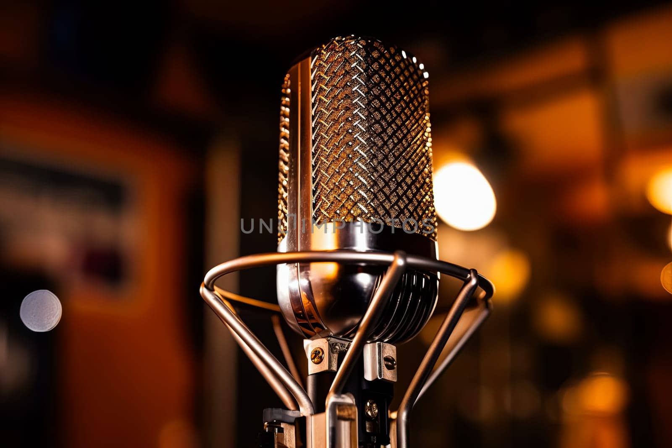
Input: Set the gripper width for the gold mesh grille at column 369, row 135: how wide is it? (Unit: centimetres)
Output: 8.8
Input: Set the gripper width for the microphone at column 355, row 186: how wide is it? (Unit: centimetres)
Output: 8.7
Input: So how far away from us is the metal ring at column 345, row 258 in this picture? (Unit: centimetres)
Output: 54.5
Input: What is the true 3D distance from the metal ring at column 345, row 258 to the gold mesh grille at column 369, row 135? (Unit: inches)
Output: 3.4
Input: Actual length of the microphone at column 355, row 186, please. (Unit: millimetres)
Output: 173
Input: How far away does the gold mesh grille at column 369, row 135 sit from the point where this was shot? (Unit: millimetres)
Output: 595
